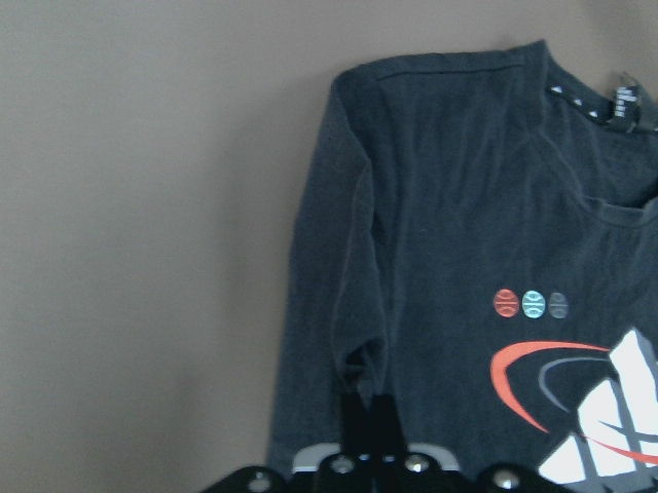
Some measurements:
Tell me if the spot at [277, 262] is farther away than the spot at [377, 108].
No
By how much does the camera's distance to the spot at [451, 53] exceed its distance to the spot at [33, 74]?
About 0.103 m.
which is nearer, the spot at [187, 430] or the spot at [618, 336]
The spot at [187, 430] is the nearer one.
